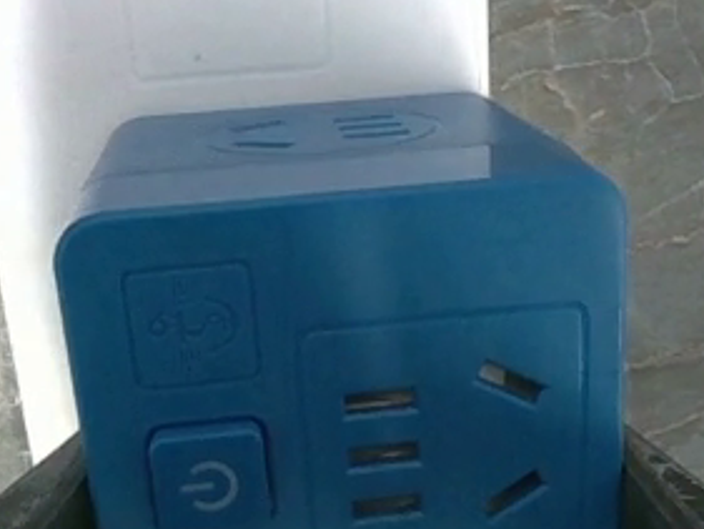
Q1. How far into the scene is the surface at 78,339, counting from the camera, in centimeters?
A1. 11.0 cm

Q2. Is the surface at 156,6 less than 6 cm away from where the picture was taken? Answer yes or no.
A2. no

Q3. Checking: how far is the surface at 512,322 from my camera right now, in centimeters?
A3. 11.5 cm

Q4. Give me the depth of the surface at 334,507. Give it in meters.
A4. 0.118 m

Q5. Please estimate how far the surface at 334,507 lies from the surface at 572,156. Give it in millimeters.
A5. 47 mm

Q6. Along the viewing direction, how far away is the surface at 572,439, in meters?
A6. 0.120 m

